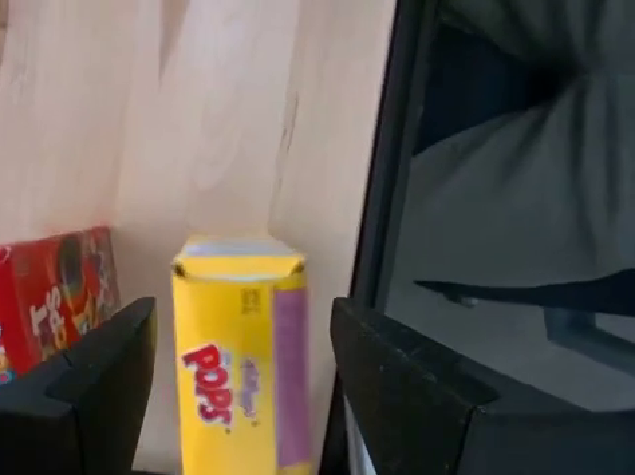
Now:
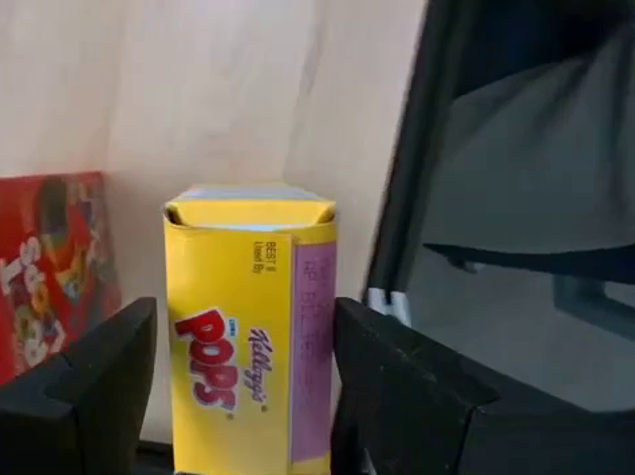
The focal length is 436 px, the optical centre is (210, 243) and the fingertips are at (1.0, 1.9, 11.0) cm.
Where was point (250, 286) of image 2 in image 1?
[240, 325]
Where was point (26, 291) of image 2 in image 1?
[50, 331]
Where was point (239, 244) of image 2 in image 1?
[230, 291]
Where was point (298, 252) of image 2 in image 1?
[277, 296]
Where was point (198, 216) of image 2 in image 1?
[199, 269]
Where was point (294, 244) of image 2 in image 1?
[274, 290]
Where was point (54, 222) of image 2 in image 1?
[71, 274]
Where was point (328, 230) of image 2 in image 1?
[300, 279]
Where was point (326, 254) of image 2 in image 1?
[299, 298]
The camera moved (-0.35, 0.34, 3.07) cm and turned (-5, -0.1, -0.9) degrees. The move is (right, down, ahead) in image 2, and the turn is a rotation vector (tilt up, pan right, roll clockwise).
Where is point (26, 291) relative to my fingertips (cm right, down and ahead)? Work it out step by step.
In image 1: (50, 331)
Lens distortion: small
With the camera's turn undone = (50, 331) rotated by (5, 0.1, 0.9) degrees = (52, 289)
Parallax in x = 52 − 26 = 26 px
Pixels from centre = 52 − 210 = -158 px
Depth = (focal length × move right − pixels from centre × move ahead) ÷ parallax = (436 × (-0.35) − (-158) × 3.07) ÷ 26 = (-152.6 − (-485.06)) ÷ 26 = 332.46 ÷ 26 = 12.8 cm
Right of the camera = (x − centre x) × depth ÷ focal length = (26 − 210) × 12.8 ÷ 436 = -5.4 cm
Down from the camera = (y − centre y) × depth ÷ focal length = (291 − 243) × 12.8 ÷ 436 = 1.4 cm
From the fingertips = (right, down, depth) − fingertips = (-5.4, 1.4, 12.8) − (1.0, 1.9, 11.0) = (-6.4, -0.5, 1.8) cm
Between the fingers? no
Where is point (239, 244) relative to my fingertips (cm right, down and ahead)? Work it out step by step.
In image 1: (230, 291)
Lens distortion: small
With the camera's turn undone = (230, 291) rotated by (5, 0.1, 0.9) degrees = (230, 253)
Parallax in x = 230 − 239 = -9 px, too small to triangulate
Depth ≈ 10.3 cm
Right of the camera = (x − centre x) × depth ÷ focal length = (239 − 210) × 10.3 ÷ 436 = 0.7 cm
Down from the camera = (y − centre y) × depth ÷ focal length = (244 − 243) × 10.3 ÷ 436 = 0.0 cm
From the fingertips = (right, down, depth) − fingertips = (0.7, 0.0, 10.3) − (1.0, 1.9, 11.0) = (-0.3, -1.9, -0.7) cm
Between the fingers? no
